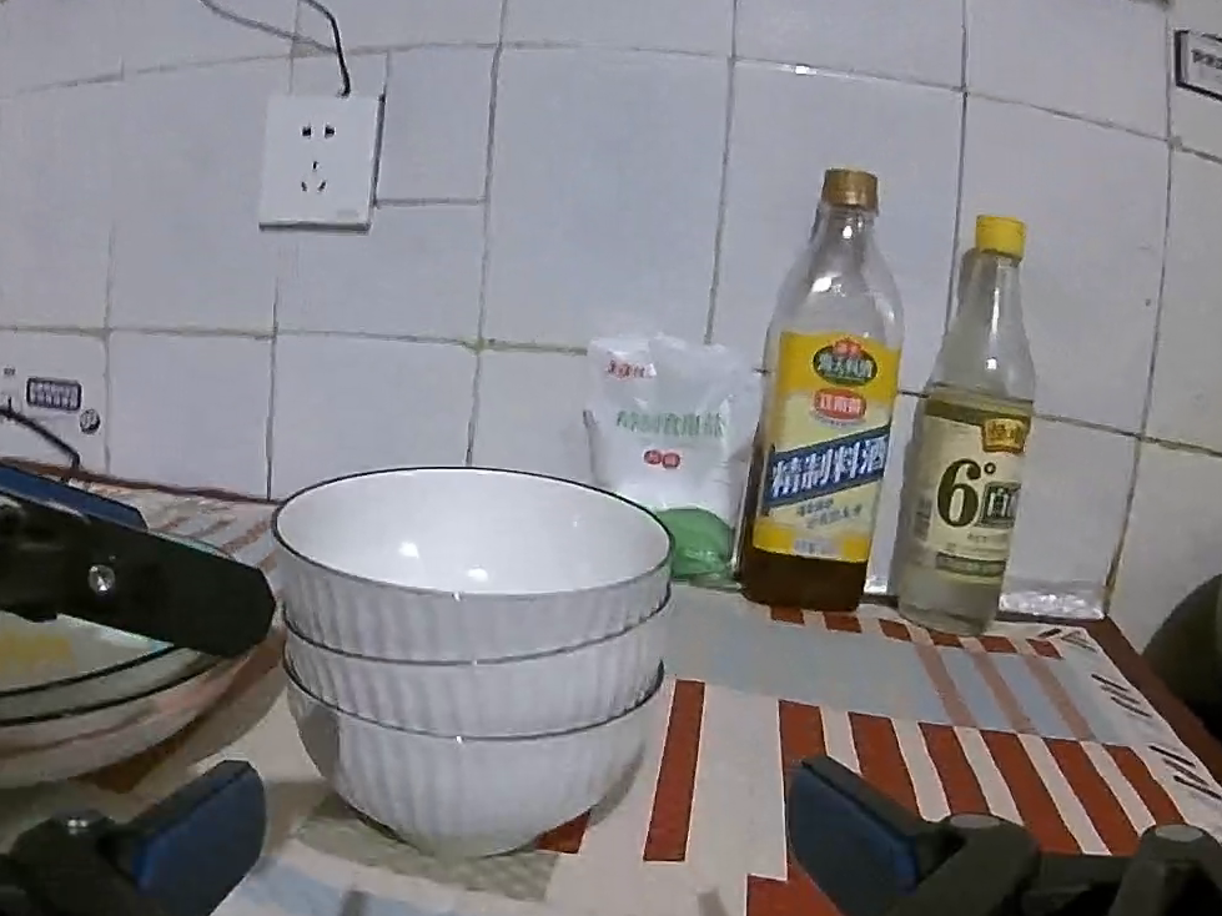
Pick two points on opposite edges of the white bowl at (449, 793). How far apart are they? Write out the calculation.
Physical size ≈ 9.5 cm
Edges: (314, 763), (635, 769)
Apparent size = sqrt((635 - 314)^2 + (769 - 763)^2) = 321 px
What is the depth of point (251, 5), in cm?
57.2
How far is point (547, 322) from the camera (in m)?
0.595
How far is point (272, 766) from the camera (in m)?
0.323
